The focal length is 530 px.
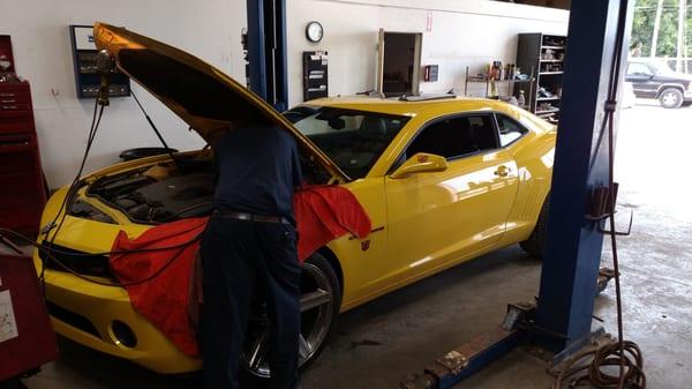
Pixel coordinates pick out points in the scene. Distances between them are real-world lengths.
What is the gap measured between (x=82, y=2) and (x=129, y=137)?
1451 millimetres

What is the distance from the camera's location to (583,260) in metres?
2.82

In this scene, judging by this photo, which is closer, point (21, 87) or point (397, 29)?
point (21, 87)

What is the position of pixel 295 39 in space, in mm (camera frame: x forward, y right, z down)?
(7219, -685, -2109)

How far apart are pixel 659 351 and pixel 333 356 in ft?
6.26

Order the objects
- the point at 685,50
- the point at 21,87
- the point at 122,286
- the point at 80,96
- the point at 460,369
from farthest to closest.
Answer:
the point at 685,50 > the point at 80,96 > the point at 21,87 > the point at 460,369 > the point at 122,286

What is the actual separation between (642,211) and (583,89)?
4.20m

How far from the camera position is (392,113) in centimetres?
341

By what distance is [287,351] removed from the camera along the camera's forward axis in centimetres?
232

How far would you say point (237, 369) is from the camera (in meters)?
2.27

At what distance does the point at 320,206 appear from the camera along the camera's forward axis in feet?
8.48

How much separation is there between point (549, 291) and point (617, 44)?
1.33m

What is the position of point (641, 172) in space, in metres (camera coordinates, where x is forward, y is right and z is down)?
(8.30, 4.65, -0.34)

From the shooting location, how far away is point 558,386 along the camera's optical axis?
2.63 metres

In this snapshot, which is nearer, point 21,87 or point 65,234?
point 65,234

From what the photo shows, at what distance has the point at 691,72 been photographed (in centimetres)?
2655

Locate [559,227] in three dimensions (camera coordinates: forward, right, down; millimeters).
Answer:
(2820, 1141, 178)

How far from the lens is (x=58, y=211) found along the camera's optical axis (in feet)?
9.27

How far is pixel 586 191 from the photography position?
270 cm

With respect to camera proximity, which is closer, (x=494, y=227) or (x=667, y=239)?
(x=494, y=227)

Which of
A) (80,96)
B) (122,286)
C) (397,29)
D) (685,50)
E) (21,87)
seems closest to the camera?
(122,286)

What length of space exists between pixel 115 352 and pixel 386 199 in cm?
153

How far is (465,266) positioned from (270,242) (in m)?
2.51
